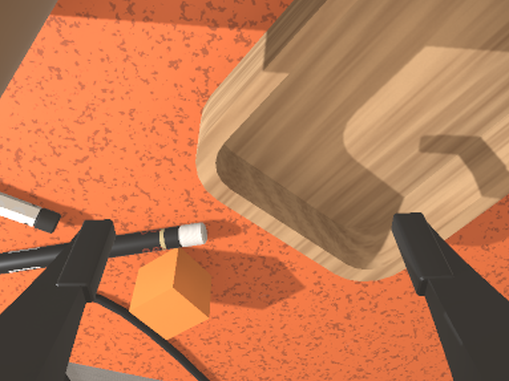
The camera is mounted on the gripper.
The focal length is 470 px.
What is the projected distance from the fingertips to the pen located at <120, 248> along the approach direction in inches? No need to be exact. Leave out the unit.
2
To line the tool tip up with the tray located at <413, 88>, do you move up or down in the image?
up
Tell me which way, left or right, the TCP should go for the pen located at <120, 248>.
left
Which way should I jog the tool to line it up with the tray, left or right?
right
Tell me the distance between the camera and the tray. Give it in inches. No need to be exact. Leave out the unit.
7
